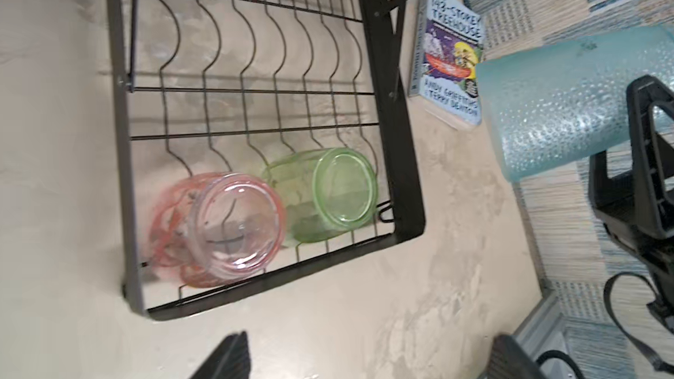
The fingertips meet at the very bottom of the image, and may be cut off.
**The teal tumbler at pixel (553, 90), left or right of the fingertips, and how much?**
0.108 m right

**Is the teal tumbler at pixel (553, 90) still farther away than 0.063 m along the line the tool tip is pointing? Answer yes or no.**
Yes

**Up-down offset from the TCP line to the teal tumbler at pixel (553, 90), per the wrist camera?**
0.007 m up

